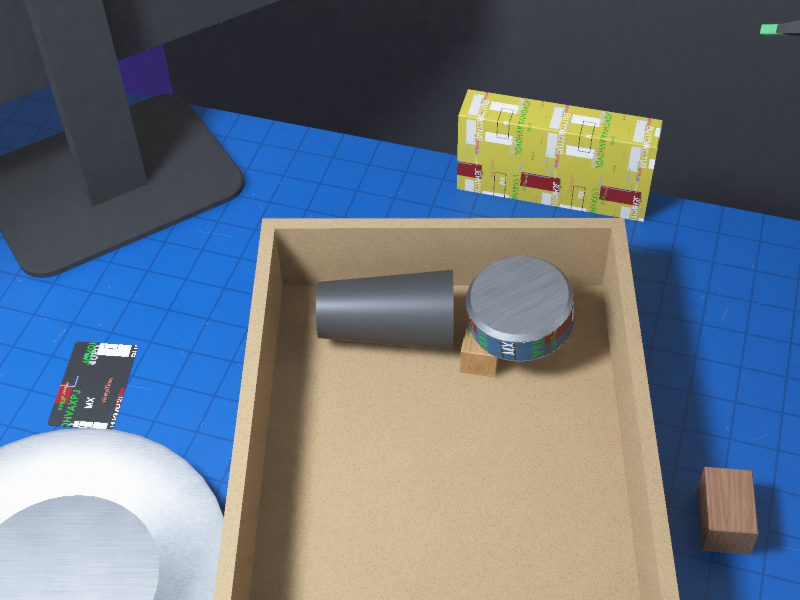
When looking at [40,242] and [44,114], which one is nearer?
[40,242]

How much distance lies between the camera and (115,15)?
1.015 meters

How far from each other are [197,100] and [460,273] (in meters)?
0.800

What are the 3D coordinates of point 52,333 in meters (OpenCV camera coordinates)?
(-0.296, 0.029, 1.021)

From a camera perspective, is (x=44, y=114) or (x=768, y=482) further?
(x=44, y=114)

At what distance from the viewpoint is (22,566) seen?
0.873 m

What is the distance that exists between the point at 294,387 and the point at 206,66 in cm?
80.3

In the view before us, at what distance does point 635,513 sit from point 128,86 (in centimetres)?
162.2

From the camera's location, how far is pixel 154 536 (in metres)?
0.887

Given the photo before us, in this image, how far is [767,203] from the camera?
5.045 ft

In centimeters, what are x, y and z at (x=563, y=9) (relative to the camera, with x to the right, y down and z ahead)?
(19.2, -34.2, 141.1)

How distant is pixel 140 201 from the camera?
1108mm

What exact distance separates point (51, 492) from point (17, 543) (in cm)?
4.6

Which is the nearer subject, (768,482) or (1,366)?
(768,482)

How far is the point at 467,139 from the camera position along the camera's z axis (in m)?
1.074

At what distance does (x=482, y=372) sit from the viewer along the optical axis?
97.4 cm

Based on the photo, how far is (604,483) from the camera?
91.0 centimetres
